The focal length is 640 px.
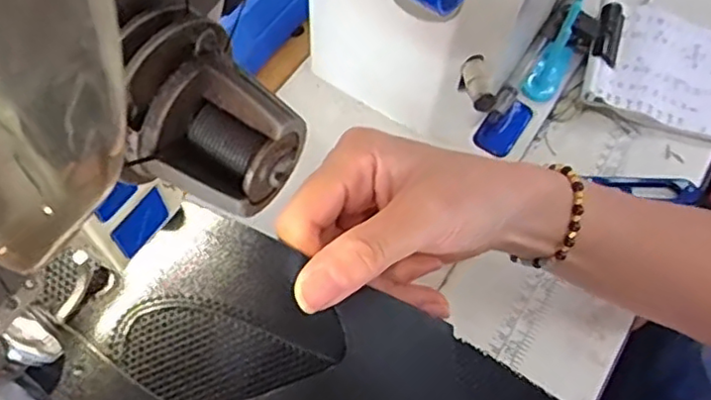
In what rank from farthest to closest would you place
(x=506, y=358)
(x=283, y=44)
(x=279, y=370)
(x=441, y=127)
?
1. (x=283, y=44)
2. (x=441, y=127)
3. (x=506, y=358)
4. (x=279, y=370)

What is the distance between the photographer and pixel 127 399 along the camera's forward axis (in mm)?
204

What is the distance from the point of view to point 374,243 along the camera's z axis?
220 mm

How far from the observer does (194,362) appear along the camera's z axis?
0.213 metres

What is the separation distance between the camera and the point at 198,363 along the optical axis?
0.213 metres

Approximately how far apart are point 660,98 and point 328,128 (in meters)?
0.251

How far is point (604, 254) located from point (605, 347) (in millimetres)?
109

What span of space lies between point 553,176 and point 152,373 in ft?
0.623

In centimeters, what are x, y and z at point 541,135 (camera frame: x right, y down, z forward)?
(14.2, -5.0, 49.2)

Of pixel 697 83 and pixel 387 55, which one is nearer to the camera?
pixel 387 55

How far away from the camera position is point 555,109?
50.8cm

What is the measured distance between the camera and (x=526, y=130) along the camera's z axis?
1.629ft

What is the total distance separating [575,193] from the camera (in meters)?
0.294

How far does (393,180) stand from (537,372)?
209mm

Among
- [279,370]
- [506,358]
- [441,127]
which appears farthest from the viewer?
[441,127]

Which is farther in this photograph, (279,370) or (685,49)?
(685,49)

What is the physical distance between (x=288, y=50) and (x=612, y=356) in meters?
0.328

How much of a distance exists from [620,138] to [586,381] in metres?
0.192

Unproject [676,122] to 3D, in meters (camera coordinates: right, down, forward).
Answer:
(0.239, -0.058, 0.477)

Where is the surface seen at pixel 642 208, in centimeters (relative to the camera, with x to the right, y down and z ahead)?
(14.7, 0.4, 32.8)

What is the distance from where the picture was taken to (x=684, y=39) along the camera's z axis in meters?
0.510

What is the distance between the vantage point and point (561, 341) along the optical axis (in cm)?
40.2

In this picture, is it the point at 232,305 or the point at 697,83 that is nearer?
the point at 232,305
